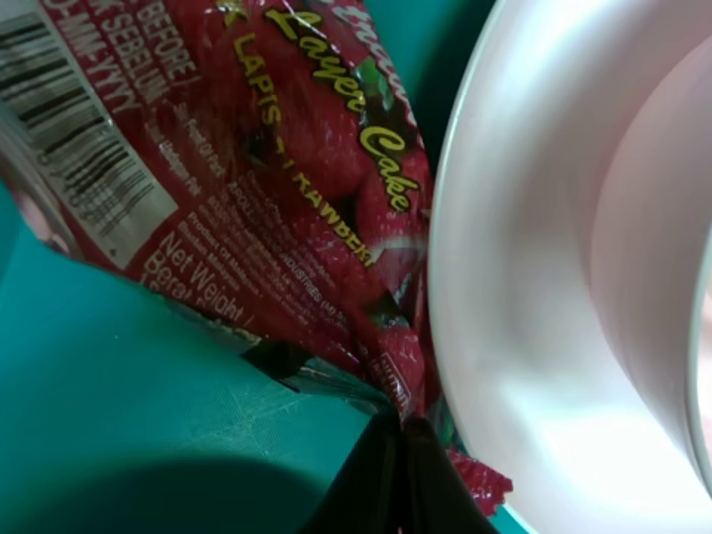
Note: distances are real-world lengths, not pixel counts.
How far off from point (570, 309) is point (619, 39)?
0.056m

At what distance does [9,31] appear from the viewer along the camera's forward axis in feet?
0.241

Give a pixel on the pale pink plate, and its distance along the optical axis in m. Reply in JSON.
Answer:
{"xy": [548, 297], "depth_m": 0.101}

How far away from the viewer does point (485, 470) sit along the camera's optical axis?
96 mm

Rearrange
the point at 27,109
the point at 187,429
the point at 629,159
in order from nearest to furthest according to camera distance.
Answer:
the point at 27,109, the point at 629,159, the point at 187,429

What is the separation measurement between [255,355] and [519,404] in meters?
0.058

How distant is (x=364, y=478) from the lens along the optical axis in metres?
0.067

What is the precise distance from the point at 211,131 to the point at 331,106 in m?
0.020

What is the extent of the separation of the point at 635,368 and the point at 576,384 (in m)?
0.016

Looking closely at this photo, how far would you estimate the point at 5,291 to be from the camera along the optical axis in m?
0.105

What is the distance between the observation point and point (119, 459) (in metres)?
0.115

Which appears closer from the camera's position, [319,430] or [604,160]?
[604,160]

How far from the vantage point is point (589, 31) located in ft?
0.282

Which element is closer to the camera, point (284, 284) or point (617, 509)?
point (284, 284)

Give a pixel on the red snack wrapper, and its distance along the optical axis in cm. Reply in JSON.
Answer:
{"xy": [252, 193], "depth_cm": 8.3}

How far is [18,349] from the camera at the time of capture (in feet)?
0.354

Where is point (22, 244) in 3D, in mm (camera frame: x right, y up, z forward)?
(-67, 5, 103)

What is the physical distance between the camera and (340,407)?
0.384 feet

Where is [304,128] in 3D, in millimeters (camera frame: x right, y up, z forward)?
(-8, 23, 82)
